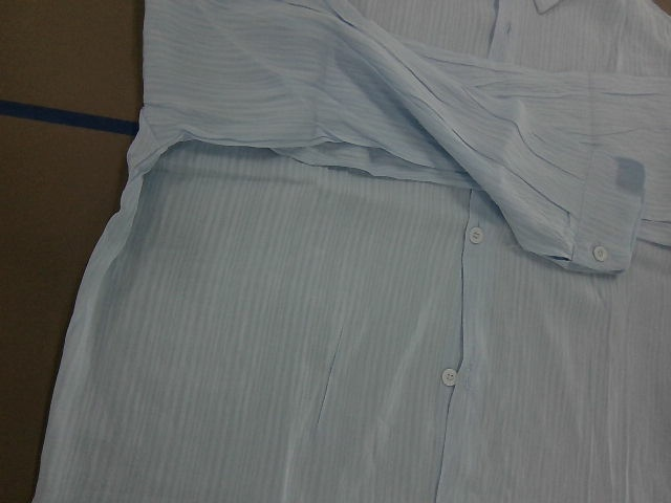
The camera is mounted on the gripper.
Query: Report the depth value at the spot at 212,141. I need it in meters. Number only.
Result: 0.338
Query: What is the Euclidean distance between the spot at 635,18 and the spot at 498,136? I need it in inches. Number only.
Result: 8.2
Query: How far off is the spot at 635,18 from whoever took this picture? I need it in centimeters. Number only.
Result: 46.3
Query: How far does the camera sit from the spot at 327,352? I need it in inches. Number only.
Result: 13.2
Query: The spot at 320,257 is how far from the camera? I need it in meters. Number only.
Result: 0.348
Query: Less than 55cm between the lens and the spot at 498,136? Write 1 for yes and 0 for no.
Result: 1
